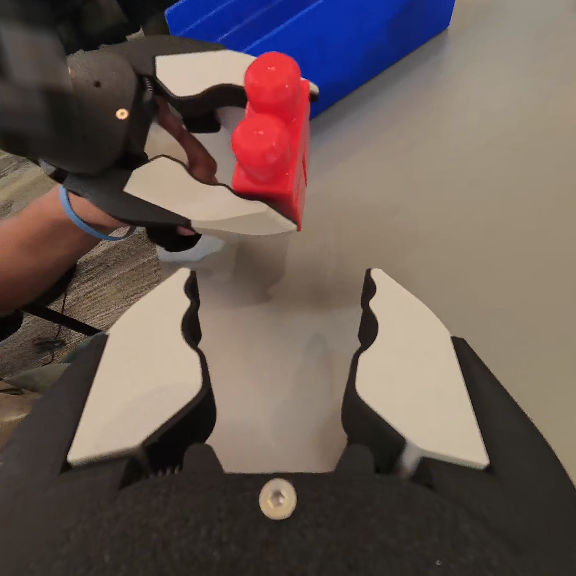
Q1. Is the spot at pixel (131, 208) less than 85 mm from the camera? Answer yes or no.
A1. No.

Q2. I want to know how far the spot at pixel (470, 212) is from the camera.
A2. 246 mm.

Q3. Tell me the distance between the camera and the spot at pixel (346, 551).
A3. 43 mm.

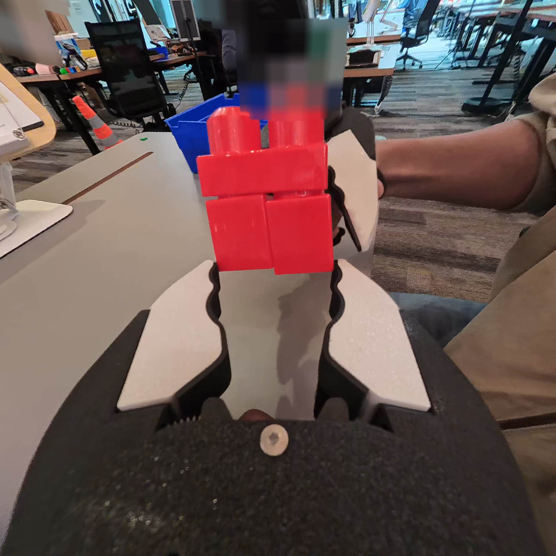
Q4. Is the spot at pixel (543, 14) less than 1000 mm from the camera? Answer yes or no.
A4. No.

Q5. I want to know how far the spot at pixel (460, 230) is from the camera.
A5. 1395 mm.

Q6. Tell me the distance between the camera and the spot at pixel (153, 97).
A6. 2418 mm.

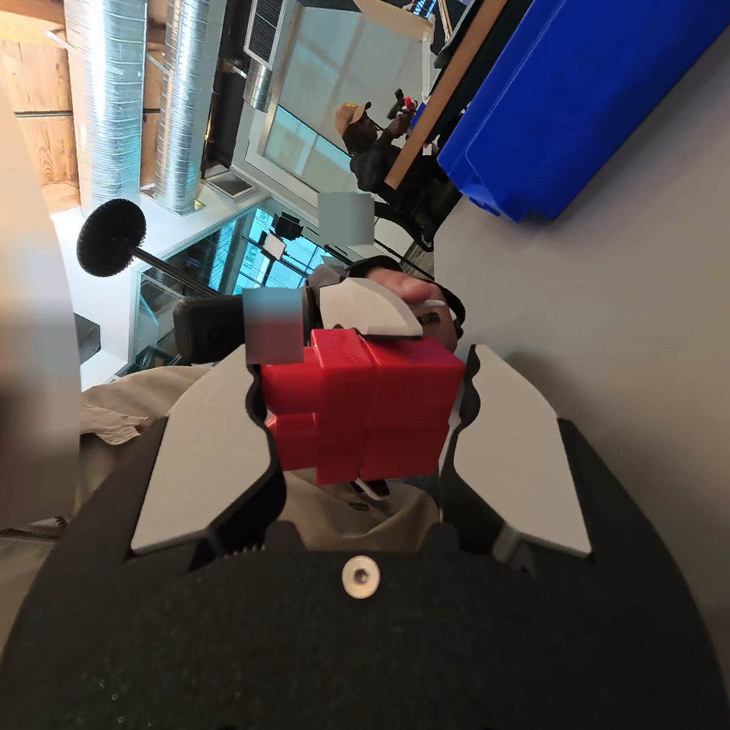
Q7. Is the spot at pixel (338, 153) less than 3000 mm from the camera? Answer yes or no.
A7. No.

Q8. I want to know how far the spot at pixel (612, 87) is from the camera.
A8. 221 mm.

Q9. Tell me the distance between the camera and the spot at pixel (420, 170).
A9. 1817 mm.

